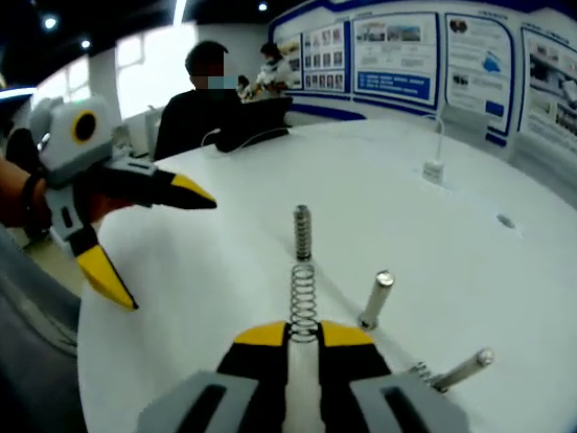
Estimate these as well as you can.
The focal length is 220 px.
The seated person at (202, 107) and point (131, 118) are 382.5 cm apart.
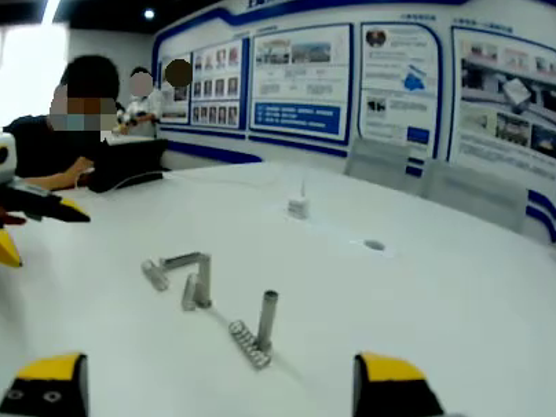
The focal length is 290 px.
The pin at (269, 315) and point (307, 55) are 262.8 cm apart.
